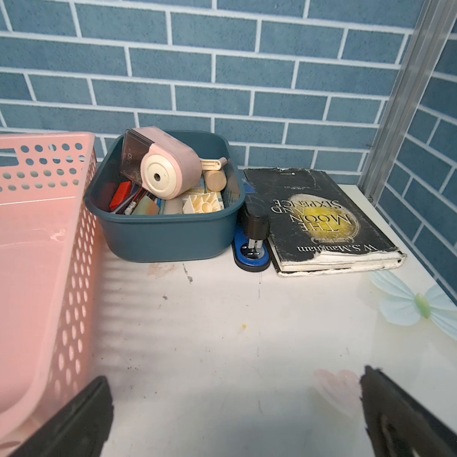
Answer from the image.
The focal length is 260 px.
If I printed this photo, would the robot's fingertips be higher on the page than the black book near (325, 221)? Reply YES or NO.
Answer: NO.
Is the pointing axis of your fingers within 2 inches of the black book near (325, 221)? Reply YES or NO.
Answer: NO
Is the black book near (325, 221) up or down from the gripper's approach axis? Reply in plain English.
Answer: Go down.
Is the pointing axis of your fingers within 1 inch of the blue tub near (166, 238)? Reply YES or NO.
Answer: NO
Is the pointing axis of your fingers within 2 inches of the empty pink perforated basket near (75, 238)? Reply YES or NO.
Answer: NO
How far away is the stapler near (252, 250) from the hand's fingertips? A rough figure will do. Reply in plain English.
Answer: My estimate: 8 inches.
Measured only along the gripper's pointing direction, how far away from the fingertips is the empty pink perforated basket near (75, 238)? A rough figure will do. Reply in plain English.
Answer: Roughly 4 inches.
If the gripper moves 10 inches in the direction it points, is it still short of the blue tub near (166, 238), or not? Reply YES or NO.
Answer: NO
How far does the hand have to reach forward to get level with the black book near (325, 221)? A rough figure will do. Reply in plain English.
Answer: Around 10 inches forward.
